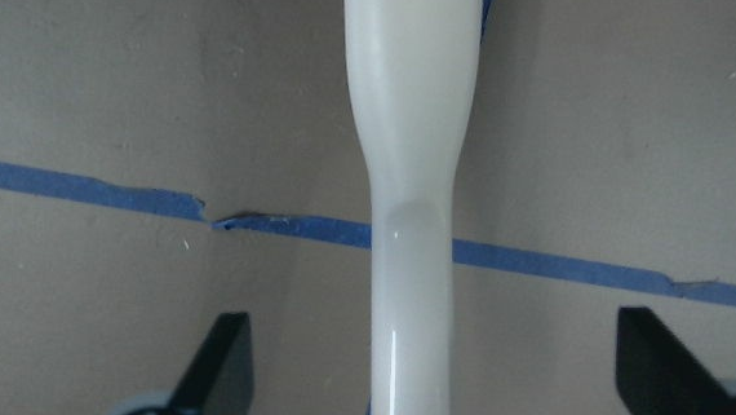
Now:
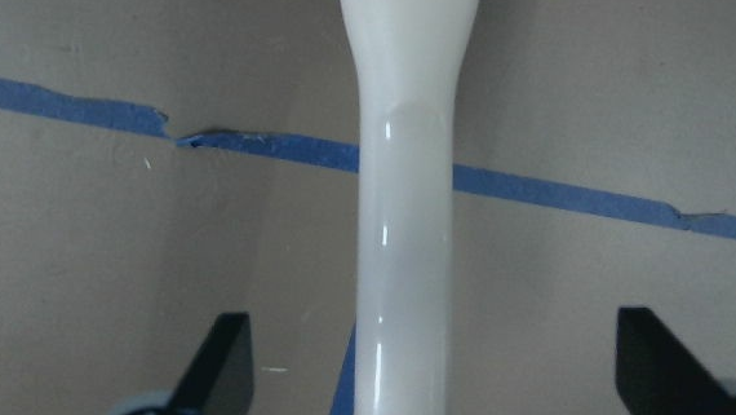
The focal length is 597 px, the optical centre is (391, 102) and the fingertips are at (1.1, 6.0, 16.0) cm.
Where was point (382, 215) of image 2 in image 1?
[391, 288]
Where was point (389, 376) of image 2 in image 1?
out of view
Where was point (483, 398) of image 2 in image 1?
out of view
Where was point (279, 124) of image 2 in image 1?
[302, 207]
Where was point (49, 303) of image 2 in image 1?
[97, 370]
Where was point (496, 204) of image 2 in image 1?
[500, 276]
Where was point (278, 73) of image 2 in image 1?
[301, 162]
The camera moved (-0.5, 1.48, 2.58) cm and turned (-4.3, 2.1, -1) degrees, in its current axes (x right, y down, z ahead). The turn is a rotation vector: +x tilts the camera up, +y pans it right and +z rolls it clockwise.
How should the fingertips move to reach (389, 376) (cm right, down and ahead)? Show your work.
In image 1: out of view, so can't triangulate
Depth ≈ 14.3 cm
Right of the camera = (x − centre x) × depth / focal length = (389 − 391) × 14.3 / 597 = 0.0 cm
Down from the camera = (y − centre y) × depth / focal length = (376 − 102) × 14.3 / 597 = 6.6 cm
From the fingertips = (right, down, depth) − fingertips = (0.0, 6.6, 14.3) − (1.1, 6.0, 16.0) = (-1.1, 0.6, -1.7) cm
If I closed now, would that point be between the fingertips? yes
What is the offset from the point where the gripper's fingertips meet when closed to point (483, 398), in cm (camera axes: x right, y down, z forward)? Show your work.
In image 1: out of view, so can't triangulate
Depth ≈ 24.4 cm
Right of the camera = (x − centre x) × depth / focal length = (483 − 391) × 24.4 / 597 = 3.8 cm
Down from the camera = (y − centre y) × depth / focal length = (398 − 102) × 24.4 / 597 = 12.1 cm
From the fingertips = (right, down, depth) − fingertips = (3.8, 12.1, 24.4) − (1.1, 6.0, 16.0) = (2.7, 6.1, 8.4) cm
If I closed now, would that point be between the fingertips? no
